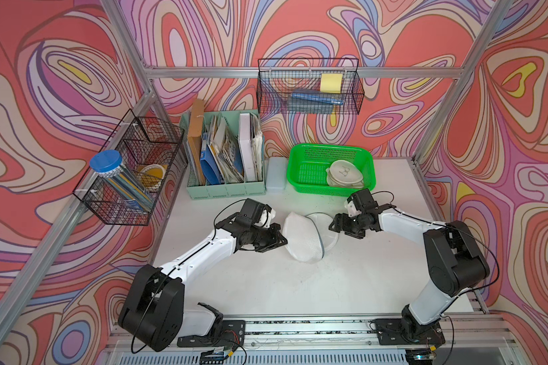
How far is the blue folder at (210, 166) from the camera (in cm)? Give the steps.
Actual size ≈ 16.0 cm
Edges: (203, 149), (217, 184)
Size in pixels = √((217 − 203)² + (184 − 149)²) = 38 px
Focal length ≈ 240 px
Distance = focal length × actual size ÷ size in pixels = 240 × 16.0 ÷ 38 = 101.1 cm
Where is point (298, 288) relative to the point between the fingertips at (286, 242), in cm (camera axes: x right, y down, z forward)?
4.1, 15.7, 0.7
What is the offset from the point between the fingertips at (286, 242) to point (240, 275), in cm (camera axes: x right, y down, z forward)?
-16.1, 12.2, 3.1
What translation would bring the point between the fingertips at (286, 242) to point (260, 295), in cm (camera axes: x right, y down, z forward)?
-9.1, 18.6, 1.6
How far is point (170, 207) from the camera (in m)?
1.084
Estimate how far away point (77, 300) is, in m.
0.639
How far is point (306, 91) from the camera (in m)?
0.886
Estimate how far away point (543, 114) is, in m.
0.644
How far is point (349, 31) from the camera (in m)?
0.836
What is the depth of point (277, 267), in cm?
88.5
